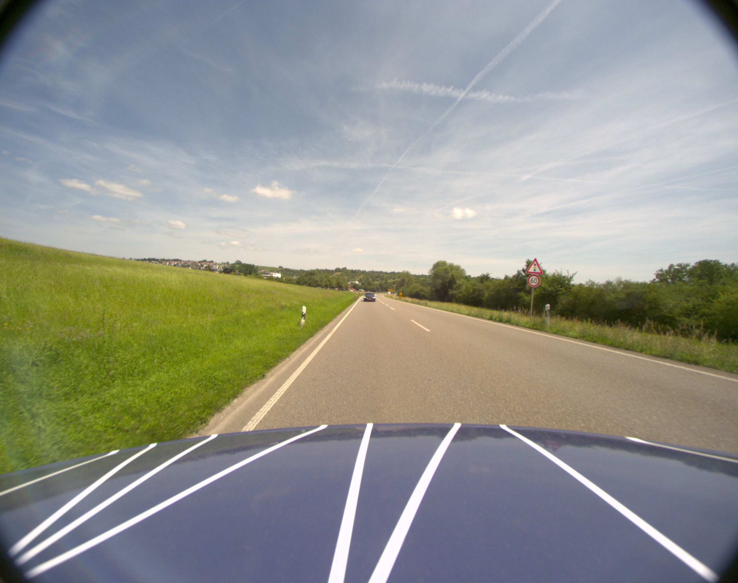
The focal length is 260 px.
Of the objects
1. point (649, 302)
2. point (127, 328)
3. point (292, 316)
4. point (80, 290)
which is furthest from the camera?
point (649, 302)

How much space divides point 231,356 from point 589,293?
147 ft

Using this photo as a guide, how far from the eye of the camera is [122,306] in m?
8.17

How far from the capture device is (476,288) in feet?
225

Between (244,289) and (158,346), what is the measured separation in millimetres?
14592

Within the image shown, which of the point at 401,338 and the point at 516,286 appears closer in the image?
the point at 401,338

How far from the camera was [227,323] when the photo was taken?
974cm

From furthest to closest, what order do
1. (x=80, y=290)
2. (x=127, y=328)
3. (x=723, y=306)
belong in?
(x=723, y=306), (x=80, y=290), (x=127, y=328)

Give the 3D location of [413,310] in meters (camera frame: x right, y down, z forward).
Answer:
(3.55, 1.37, 21.32)

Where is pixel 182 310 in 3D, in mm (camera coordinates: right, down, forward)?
(-7161, 606, 9884)

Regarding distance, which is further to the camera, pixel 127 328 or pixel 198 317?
pixel 198 317

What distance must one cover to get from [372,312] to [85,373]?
16667 millimetres

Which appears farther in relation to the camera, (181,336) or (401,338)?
(401,338)

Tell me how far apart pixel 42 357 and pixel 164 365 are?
1.65 metres

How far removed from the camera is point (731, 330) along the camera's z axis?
71.7 ft

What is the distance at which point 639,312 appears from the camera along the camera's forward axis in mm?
29943

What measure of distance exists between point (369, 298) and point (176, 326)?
31329 mm

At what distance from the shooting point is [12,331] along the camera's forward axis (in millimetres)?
5287

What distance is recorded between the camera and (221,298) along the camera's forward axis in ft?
48.5

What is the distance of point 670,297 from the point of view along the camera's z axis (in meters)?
26.5

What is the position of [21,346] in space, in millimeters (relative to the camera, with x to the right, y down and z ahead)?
(-6264, 942, 4646)

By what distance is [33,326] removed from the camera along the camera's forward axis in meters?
5.79

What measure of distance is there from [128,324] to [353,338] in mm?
6307
